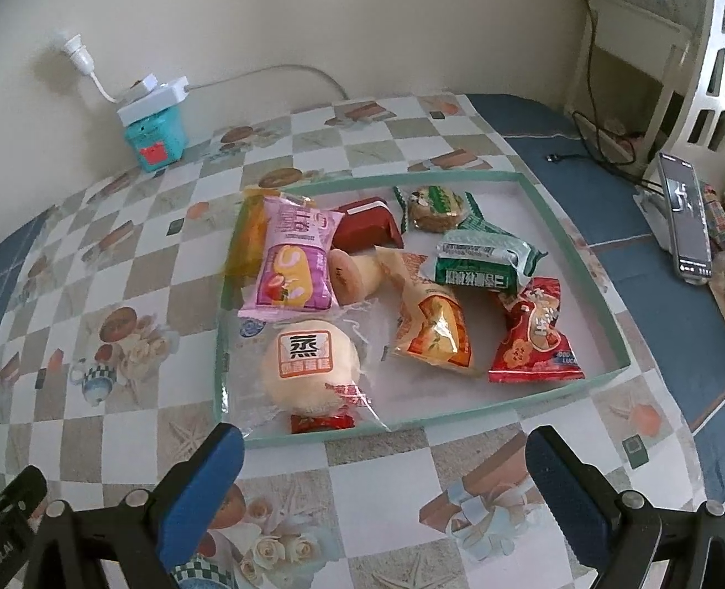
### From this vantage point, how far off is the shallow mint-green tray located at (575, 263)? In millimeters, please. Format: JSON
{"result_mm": 257}

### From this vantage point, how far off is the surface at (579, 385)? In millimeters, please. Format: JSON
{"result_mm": 200}

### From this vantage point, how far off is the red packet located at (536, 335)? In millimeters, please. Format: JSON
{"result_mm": 201}

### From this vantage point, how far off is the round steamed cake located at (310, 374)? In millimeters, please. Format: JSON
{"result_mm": 170}

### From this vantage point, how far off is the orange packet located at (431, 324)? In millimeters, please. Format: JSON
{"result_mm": 207}

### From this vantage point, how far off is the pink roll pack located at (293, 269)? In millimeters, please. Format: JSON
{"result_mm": 209}

